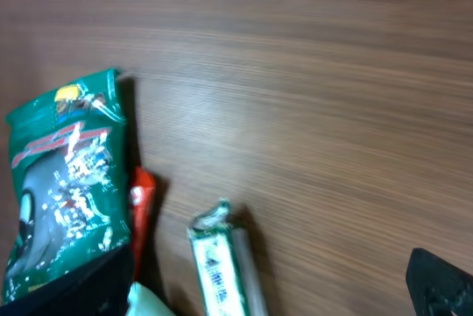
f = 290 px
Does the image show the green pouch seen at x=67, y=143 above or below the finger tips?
above
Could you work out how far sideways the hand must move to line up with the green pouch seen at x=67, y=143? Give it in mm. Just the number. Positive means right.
-168
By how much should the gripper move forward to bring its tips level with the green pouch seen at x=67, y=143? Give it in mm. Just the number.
142
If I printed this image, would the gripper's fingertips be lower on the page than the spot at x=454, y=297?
no
